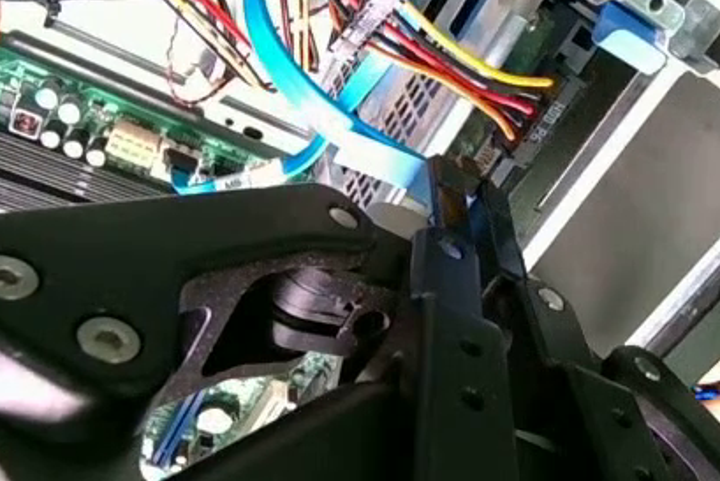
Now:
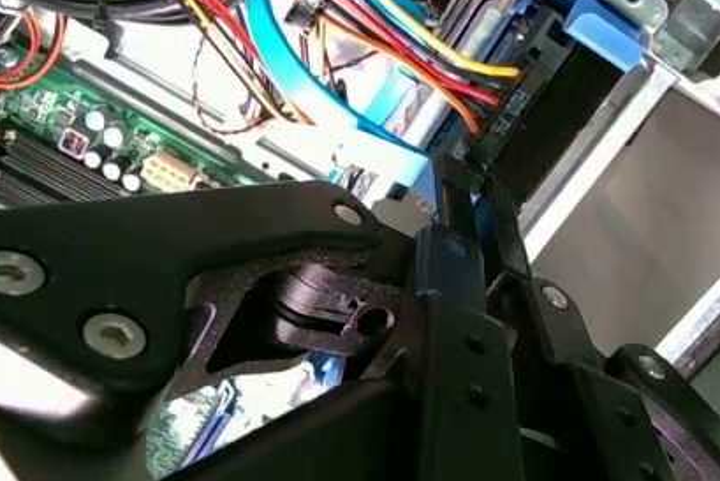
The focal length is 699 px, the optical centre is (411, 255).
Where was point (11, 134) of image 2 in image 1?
out of view
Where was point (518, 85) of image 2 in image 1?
[554, 97]
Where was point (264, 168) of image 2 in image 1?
[228, 124]
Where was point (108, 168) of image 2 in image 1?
[69, 146]
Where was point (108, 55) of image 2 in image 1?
[46, 24]
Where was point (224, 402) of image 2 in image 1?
hidden
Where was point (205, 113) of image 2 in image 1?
[160, 76]
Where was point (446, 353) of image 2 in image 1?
on the gripper
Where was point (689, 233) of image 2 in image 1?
[665, 174]
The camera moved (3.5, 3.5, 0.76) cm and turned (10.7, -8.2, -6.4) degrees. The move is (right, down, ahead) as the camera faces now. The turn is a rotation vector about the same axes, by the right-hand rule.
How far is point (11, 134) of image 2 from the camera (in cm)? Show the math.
Match in image 1: out of view, so can't triangulate
Depth by eye ≈ 29.9 cm
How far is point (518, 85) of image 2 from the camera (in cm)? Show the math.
Match in image 1: (554, 97)
Lens distortion: small
Without the rotation = (554, 97) rotated by (-10.7, 8.2, 6.4) degrees = (668, 249)
Shift in y = 249 − 85 = 164 px
Pixels from centre = 249 − 255 = -6 px
Depth = (focal length × move down − pixels from centre × move ahead) / shift = (699 × 3.5 − (-6) × 0.76) / 164 = (2446.5 − (-4.56)) / 164 = 2451.06 / 164 = 14.9 cm
